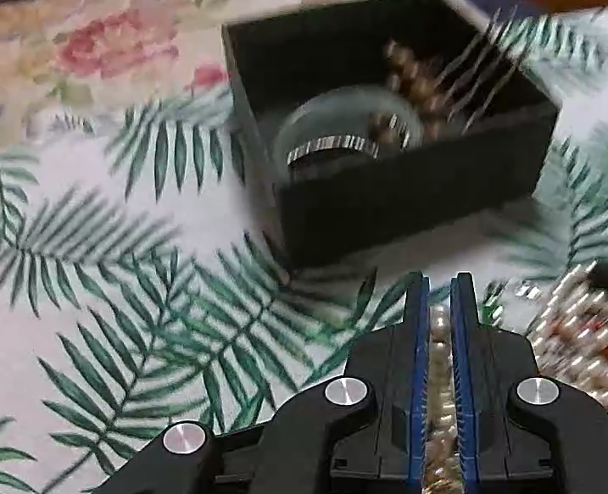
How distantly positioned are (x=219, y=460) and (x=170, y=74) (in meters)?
0.870

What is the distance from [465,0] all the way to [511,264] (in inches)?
37.34

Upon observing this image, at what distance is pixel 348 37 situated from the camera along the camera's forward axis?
0.280 m

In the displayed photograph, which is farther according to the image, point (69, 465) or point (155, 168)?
point (155, 168)

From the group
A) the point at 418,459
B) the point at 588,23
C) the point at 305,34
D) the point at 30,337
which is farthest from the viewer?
the point at 588,23

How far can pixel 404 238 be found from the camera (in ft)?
0.767

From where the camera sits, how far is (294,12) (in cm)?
26.3

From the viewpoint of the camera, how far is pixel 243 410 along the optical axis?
7.57 inches

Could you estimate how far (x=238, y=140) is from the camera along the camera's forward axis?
286 mm

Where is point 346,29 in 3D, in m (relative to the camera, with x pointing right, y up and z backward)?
(0.021, 0.122, -0.277)

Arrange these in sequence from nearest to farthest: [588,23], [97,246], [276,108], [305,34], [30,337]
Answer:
[30,337]
[97,246]
[305,34]
[276,108]
[588,23]

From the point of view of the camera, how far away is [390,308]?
21.3 centimetres

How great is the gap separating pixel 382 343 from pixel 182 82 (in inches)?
32.16

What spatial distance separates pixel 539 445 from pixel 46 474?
19.0 centimetres

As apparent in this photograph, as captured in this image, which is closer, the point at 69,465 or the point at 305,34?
the point at 69,465

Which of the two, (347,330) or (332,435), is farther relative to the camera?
(347,330)

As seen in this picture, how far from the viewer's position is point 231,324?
216mm

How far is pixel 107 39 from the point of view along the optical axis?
97.5 cm

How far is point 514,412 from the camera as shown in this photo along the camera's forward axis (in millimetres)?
76

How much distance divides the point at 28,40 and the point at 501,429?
49.40 inches

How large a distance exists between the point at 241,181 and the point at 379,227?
0.082 metres

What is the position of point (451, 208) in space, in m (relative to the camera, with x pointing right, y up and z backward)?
(0.066, 0.017, -0.227)

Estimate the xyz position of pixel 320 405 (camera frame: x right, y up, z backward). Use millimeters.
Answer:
(2, -26, -83)
